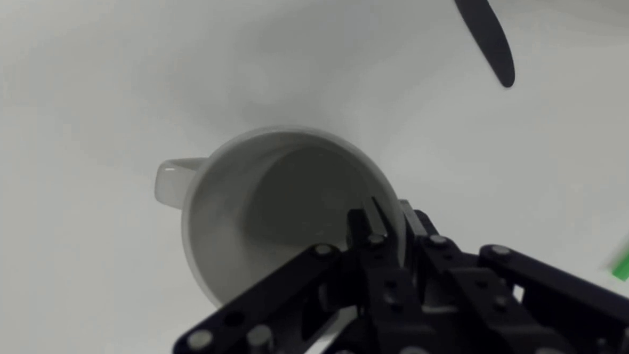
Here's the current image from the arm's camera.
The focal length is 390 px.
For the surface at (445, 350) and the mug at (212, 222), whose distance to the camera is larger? mug at (212, 222)
